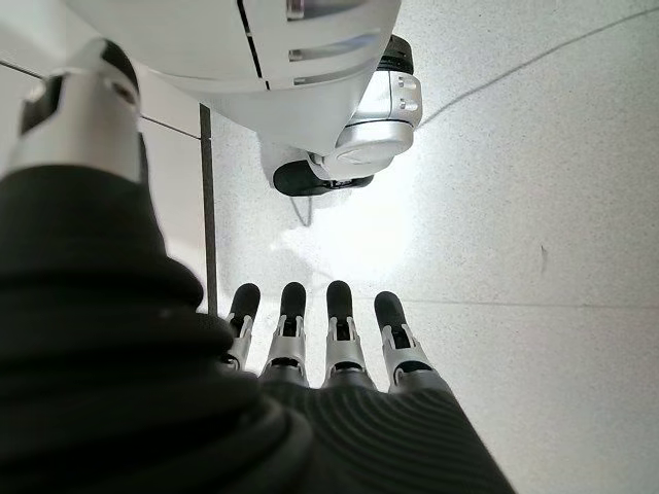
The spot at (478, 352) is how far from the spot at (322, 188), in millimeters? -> 430
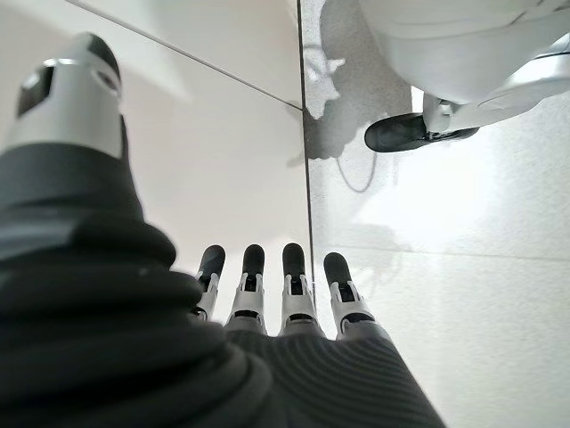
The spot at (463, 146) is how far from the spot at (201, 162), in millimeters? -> 485
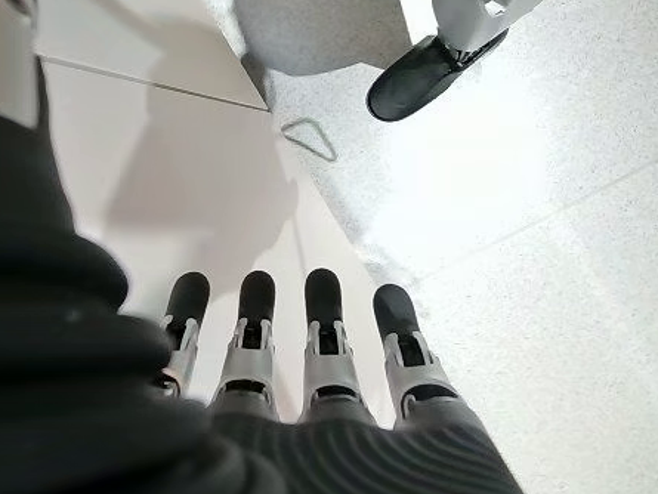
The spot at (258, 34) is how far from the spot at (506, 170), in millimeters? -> 369
